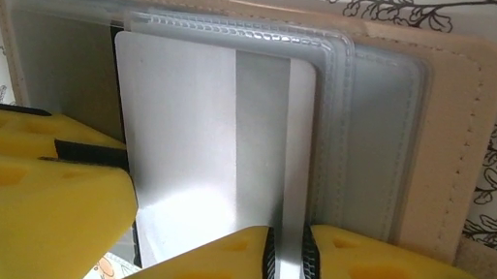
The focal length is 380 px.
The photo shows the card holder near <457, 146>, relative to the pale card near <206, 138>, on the right.
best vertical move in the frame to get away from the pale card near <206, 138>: down
